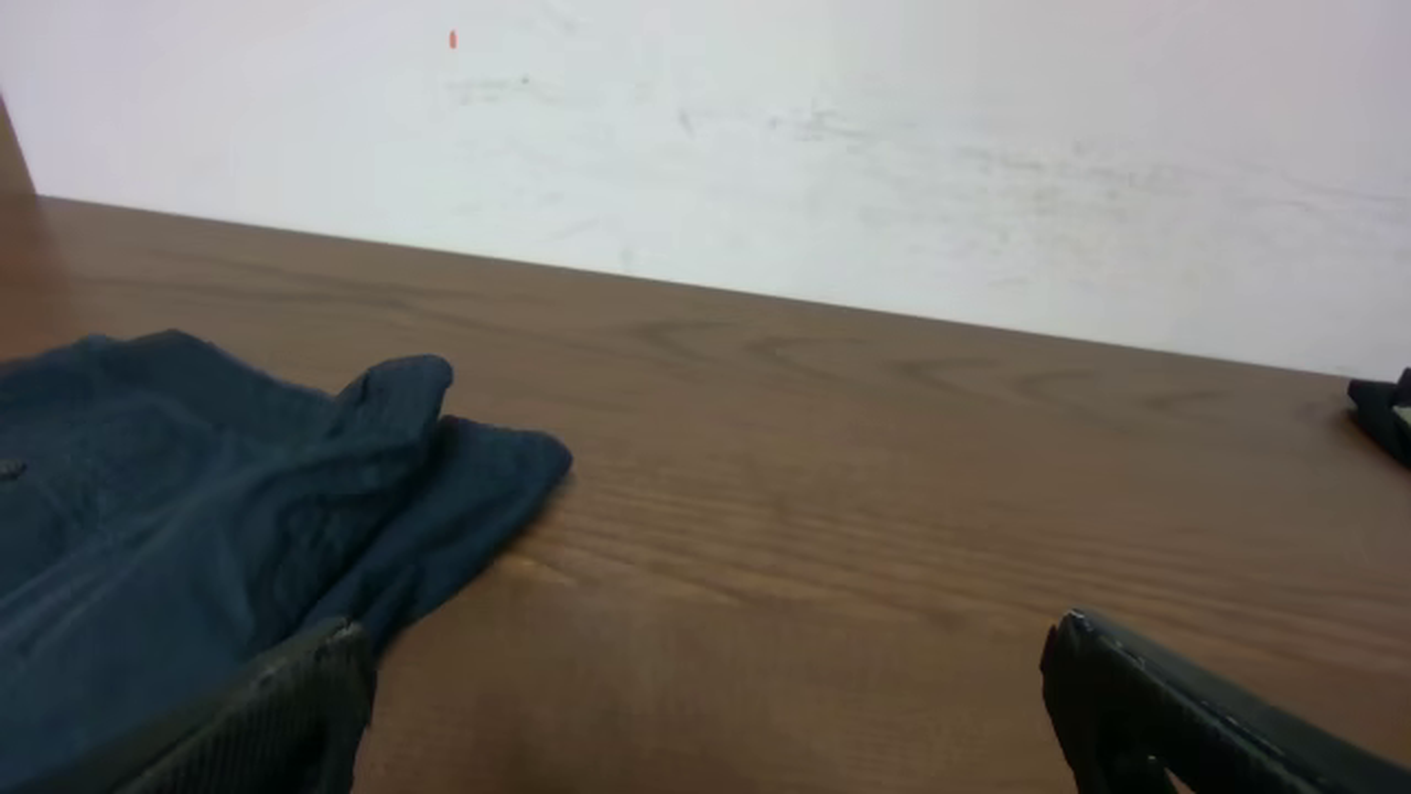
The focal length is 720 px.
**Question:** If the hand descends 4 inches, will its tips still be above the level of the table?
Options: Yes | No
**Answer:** Yes

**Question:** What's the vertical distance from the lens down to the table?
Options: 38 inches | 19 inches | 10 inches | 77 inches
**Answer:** 10 inches

